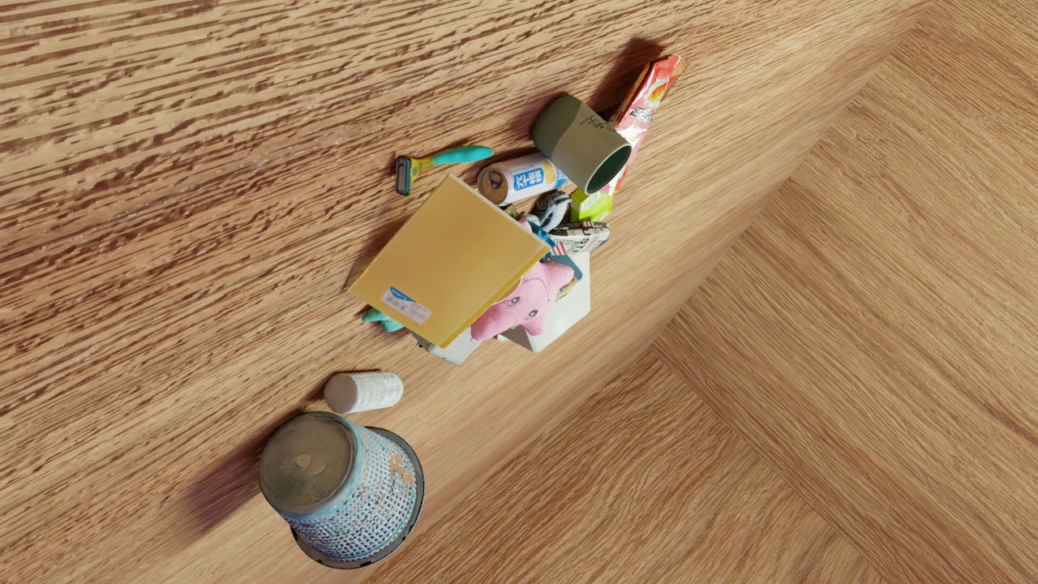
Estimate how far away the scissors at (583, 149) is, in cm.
111.8
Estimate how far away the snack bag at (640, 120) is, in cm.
104.5
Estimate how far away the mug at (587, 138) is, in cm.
94.1
